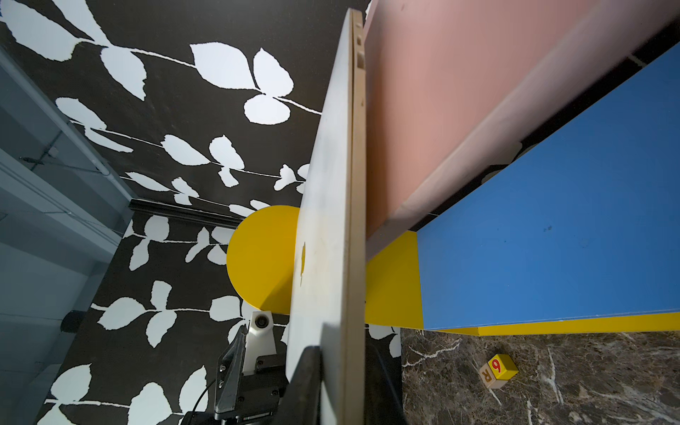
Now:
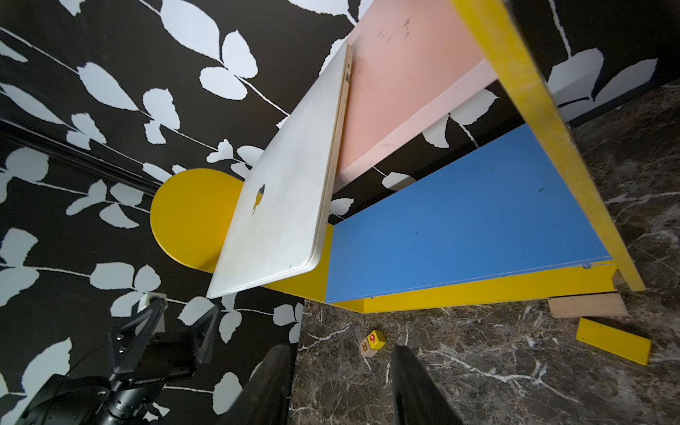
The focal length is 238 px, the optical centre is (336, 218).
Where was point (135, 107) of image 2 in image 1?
[207, 160]
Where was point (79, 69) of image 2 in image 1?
[162, 143]
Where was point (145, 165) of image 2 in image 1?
[230, 206]
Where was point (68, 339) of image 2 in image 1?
[203, 367]
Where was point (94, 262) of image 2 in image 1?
[210, 299]
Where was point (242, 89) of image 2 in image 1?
[284, 108]
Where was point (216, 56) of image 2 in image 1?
[252, 85]
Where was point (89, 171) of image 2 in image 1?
[195, 222]
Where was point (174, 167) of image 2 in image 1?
[252, 202]
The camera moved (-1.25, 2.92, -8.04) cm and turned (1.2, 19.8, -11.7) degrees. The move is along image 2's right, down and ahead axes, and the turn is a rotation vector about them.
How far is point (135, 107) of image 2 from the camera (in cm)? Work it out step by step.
In image 1: (207, 160)
Lens distortion: small, but non-square pixels can throw off triangulation
Depth by eye ≈ 52.2 cm
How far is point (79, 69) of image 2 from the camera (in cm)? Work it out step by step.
In image 1: (162, 143)
Lens distortion: small, but non-square pixels can throw off triangulation
Depth by eye ≈ 46.2 cm
